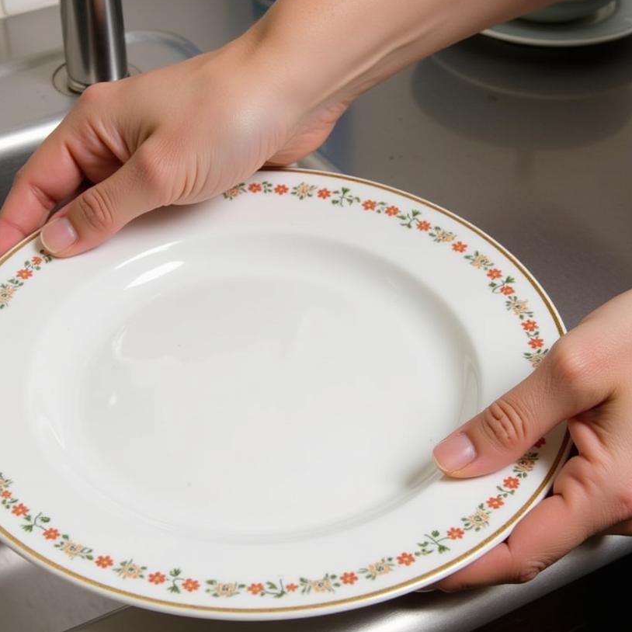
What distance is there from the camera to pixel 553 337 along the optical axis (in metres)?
0.61

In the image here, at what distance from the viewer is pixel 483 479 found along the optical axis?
536 mm

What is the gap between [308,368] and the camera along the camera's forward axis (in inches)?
25.7

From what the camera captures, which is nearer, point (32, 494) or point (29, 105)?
point (32, 494)

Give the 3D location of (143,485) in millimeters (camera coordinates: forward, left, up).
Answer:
(573, 93, -91)

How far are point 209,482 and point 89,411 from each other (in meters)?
0.09

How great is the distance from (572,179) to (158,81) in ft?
1.16

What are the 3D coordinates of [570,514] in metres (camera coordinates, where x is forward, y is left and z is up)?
(0.53, -0.13, -0.10)

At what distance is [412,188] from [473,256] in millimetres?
183

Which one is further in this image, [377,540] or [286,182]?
[286,182]

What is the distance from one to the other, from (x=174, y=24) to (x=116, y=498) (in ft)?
1.92

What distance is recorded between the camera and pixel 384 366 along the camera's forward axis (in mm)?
651

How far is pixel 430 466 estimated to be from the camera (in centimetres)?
58

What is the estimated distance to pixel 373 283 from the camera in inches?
27.5

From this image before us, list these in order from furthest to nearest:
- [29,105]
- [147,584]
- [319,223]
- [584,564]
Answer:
[29,105], [319,223], [584,564], [147,584]

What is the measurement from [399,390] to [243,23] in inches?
20.5

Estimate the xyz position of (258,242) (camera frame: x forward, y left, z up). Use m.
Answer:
(0.72, 0.04, 0.05)

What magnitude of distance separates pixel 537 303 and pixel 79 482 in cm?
28

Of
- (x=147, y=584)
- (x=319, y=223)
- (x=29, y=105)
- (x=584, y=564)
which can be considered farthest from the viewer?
(x=29, y=105)

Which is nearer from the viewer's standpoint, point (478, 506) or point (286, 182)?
point (478, 506)

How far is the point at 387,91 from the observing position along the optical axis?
0.96 meters

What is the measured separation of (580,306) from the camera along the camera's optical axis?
2.40 feet

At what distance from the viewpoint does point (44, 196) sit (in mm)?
721
